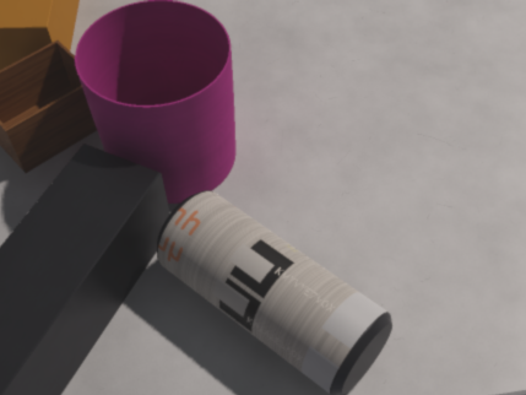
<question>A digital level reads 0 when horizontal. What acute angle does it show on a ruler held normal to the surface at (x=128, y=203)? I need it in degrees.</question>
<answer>89</answer>
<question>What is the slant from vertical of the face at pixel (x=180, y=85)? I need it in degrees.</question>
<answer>2</answer>
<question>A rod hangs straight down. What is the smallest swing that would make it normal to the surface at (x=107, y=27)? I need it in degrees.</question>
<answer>89</answer>
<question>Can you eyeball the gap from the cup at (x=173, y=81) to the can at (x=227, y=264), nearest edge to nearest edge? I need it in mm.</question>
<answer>24</answer>
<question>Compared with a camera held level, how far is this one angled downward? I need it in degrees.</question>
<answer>53</answer>
